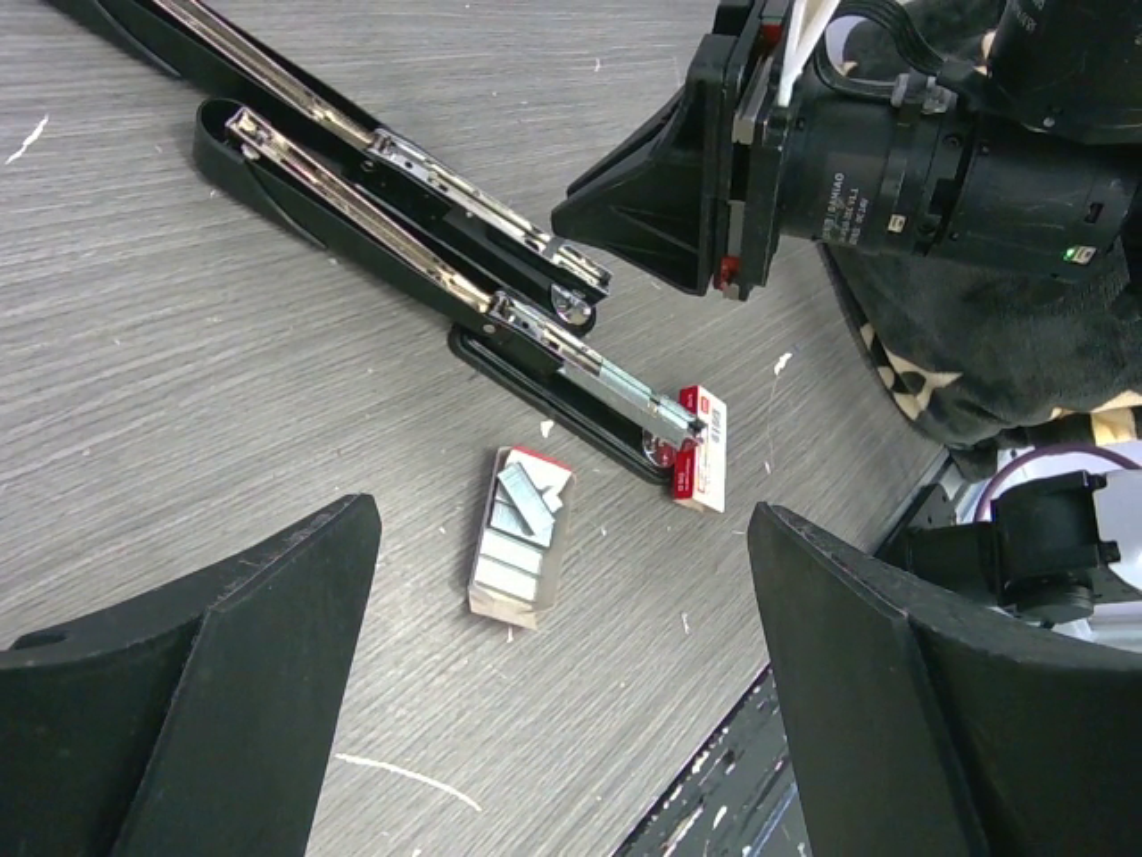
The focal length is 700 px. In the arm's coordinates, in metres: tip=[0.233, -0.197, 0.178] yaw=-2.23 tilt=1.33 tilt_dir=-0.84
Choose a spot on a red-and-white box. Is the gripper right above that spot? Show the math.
Red-and-white box: pixel (702, 447)
Where the gripper would land: (312, 601)
Offset right in the image: about 0.199 m
Offset up in the image: about 0.102 m
Image right, in the arm's axes = (cos(yaw), sin(yaw)) = (cos(-2.23), sin(-2.23)) = (-0.612, -0.790)
Image up, in the arm's axes = (-sin(yaw), cos(yaw)) = (0.790, -0.612)
Move = offset right * image right + offset up * image up = 0.199 * (-0.612, -0.790) + 0.102 * (0.790, -0.612) = (-0.041, -0.220) m
New position = tip + move = (0.233, -0.197) + (-0.041, -0.220) = (0.192, -0.417) m
Distance to move = sqrt((-0.041)^2 + (-0.220)^2) = 0.224 m
Lined up (within 0.02 m)? 0.224 >= 0.02, so no
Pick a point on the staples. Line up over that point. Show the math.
Staples: pixel (514, 532)
Where the gripper would land: (312, 601)
Offset right in the image: about 0.087 m
Offset up in the image: about 0.040 m
Image right, in the arm's axes = (cos(yaw), sin(yaw)) = (cos(-2.23), sin(-2.23)) = (-0.612, -0.790)
Image up, in the arm's axes = (-sin(yaw), cos(yaw)) = (0.790, -0.612)
Move = offset right * image right + offset up * image up = 0.087 * (-0.612, -0.790) + 0.040 * (0.790, -0.612) = (-0.022, -0.093) m
New position = tip + move = (0.233, -0.197) + (-0.022, -0.093) = (0.211, -0.290) m
Distance to move = sqrt((-0.022)^2 + (-0.093)^2) = 0.096 m
Already lined up (within 0.02 m)? 0.096 >= 0.02, so no
